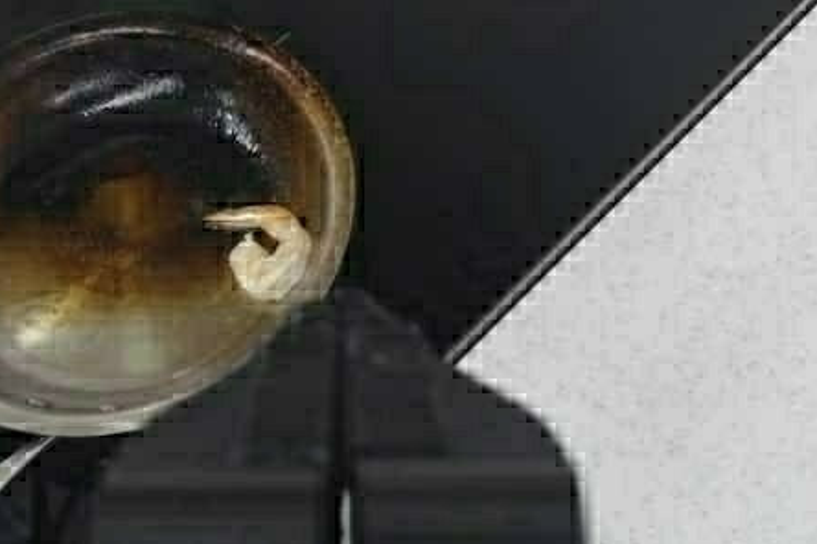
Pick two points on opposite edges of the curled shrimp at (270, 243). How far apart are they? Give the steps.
Real size ≈ 3.6 cm
Edges: (230, 265), (303, 226)
Size in the image = √((303 − 230)² + (265 − 226)²) = 83 px
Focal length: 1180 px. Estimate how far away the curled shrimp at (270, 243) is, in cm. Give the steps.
Depth = focal length × real size ÷ size in the image = 1180 × 3.6 ÷ 83 = 51.2 cm
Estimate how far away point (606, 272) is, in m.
0.501
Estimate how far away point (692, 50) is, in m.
0.550
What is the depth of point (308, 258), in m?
0.500
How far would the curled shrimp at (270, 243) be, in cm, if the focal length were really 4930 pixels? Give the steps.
Depth = focal length × real size ÷ size in the image = 4930 × 3.6 ÷ 83 = 213.8 cm
